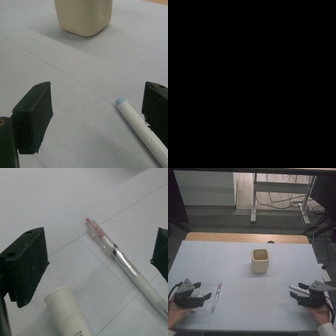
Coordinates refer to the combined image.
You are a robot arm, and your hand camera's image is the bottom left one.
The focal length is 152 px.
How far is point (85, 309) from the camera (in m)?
0.14
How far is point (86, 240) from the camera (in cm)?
18.1
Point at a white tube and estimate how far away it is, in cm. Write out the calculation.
Position in the image: (66, 311)
Edge pixels: (53, 322), (80, 310)
Size in pixels = sqrt((80 - 53)^2 + (322 - 310)^2) = 30 px
Actual size: about 2.2 cm
Depth = focal length * actual size / size in pixels = 152 * 2.2 / 30 = 11.1 cm
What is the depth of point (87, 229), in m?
0.19
